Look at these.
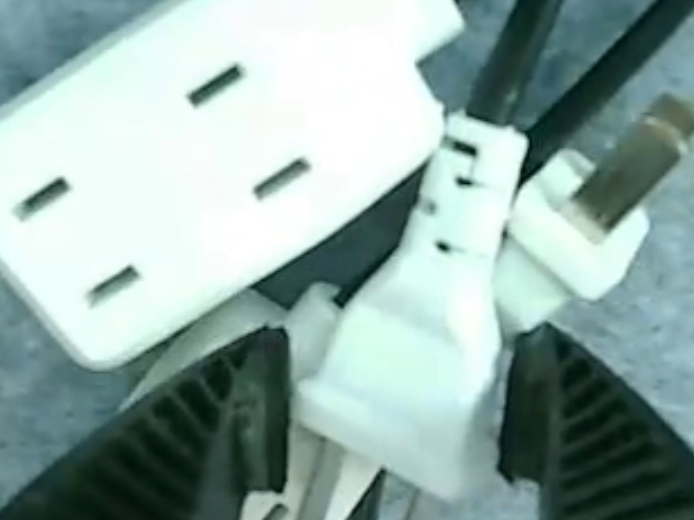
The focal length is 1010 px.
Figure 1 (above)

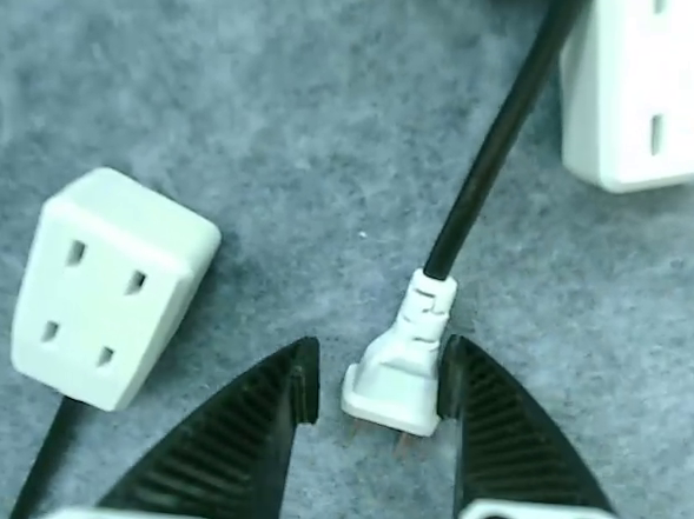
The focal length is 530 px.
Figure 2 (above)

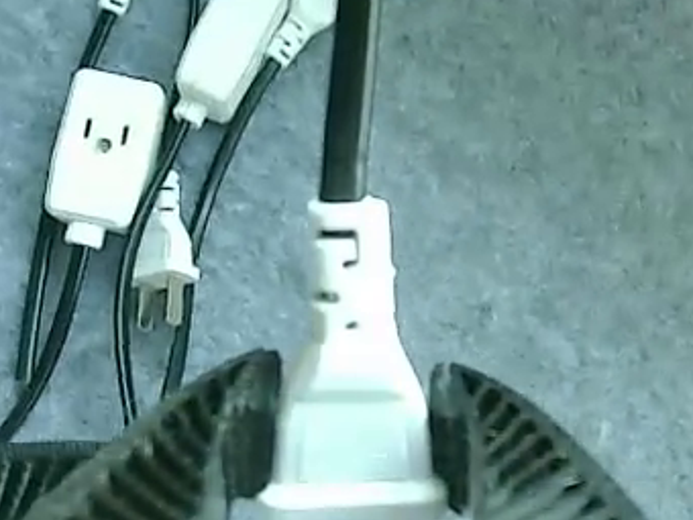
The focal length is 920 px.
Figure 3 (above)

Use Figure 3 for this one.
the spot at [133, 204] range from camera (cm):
30
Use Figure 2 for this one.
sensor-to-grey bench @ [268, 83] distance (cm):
11
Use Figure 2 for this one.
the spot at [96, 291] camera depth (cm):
11
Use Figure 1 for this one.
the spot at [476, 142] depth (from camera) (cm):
12
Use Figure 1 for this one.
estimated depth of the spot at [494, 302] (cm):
13
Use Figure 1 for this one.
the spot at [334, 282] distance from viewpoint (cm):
14
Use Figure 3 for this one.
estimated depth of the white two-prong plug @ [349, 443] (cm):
12
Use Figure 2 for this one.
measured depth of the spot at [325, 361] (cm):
14
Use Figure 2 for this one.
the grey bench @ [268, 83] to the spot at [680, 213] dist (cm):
9
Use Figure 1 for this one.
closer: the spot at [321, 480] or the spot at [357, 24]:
spot at [357, 24]
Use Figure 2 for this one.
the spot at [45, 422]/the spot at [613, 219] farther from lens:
spot at [45, 422]
